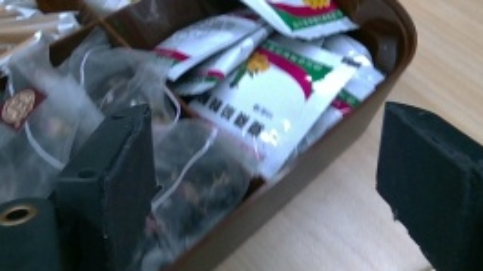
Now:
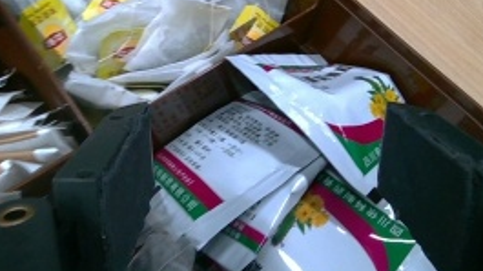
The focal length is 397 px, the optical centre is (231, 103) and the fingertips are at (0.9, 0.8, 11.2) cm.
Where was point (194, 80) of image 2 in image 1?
out of view
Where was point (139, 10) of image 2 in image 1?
out of view
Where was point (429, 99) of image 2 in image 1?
out of view
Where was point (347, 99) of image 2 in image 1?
out of view
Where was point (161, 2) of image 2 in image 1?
out of view
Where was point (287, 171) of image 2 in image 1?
[237, 38]
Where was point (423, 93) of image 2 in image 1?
out of view
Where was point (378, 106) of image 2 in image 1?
out of view
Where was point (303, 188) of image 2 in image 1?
[250, 47]
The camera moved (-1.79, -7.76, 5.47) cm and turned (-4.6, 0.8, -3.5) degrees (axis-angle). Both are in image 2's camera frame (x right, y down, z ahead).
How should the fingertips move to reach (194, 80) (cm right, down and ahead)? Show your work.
Same point in image 1: out of view, so can't triangulate
Depth by eye ≈ 16.8 cm
Right of the camera = (x - centre x) · depth / focal length = (194 - 231) · 16.8 / 397 = -1.6 cm
Down from the camera = (y - centre y) · depth / focal length = (80 - 103) · 16.8 / 397 = -1.0 cm
From the fingertips = (right, down, depth) - fingertips = (-1.6, -1.0, 16.8) - (0.9, 0.8, 11.2) = (-2.5, -1.8, 5.6) cm
If I closed now, would that point be between the fingertips? no
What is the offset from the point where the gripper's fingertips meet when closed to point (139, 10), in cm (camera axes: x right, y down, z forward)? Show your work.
Same point in image 1: out of view, so can't triangulate
Depth by eye ≈ 17.7 cm
Right of the camera = (x - centre x) · depth / focal length = (139 - 231) · 17.7 / 397 = -4.1 cm
Down from the camera = (y - centre y) · depth / focal length = (10 - 103) · 17.7 / 397 = -4.1 cm
From the fingertips = (right, down, depth) - fingertips = (-4.1, -4.1, 17.7) - (0.9, 0.8, 11.2) = (-5.0, -4.9, 6.5) cm
If I closed now, would that point be between the fingertips? no
